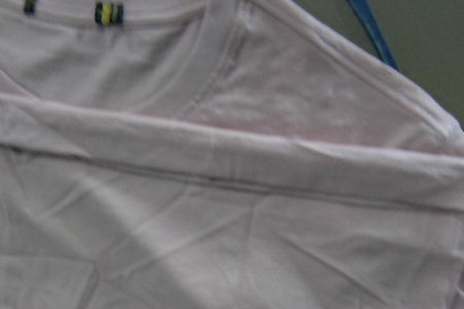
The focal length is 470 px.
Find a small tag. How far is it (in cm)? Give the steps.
Position in the image: (108, 14)
Edge pixels: (94, 13), (122, 13)
Span in the image = 122 − 94 = 28 px
True span ≈ 1.7 cm
Depth = focal length × true span / span in the image = 470 × 1.7 / 28 = 28.5 cm
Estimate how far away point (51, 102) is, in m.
0.291
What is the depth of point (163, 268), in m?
0.289
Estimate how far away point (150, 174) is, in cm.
28.4
